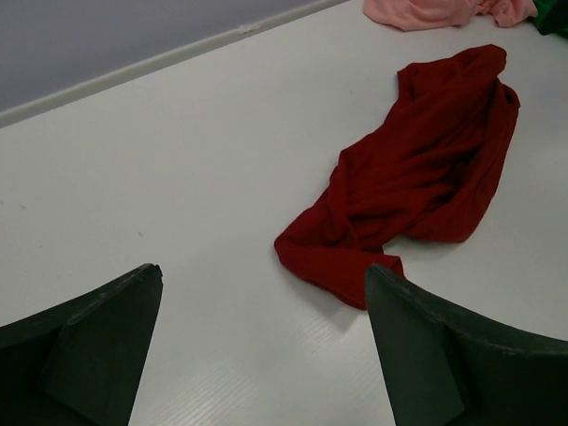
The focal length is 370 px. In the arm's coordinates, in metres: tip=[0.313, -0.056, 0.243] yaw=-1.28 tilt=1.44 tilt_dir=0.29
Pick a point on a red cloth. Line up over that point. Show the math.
Red cloth: at (420, 177)
Where the gripper would land: (261, 374)
Error right in the image: about 0.183 m
Error up in the image: about 0.213 m
Image right, in the arm's axes = (cos(yaw), sin(yaw)) = (cos(-1.28), sin(-1.28)) = (0.287, -0.958)
Image up, in the arm's axes = (-sin(yaw), cos(yaw)) = (0.958, 0.287)
Move = error right * image right + error up * image up = 0.183 * (0.287, -0.958) + 0.213 * (0.958, 0.287) = (0.257, -0.114) m
New position = tip + move = (0.313, -0.056) + (0.257, -0.114) = (0.570, -0.170) m
Distance to move = sqrt(0.257^2 + (-0.114)^2) = 0.281 m
Lined up before the move (within 0.02 m)? 0.281 >= 0.02, so no
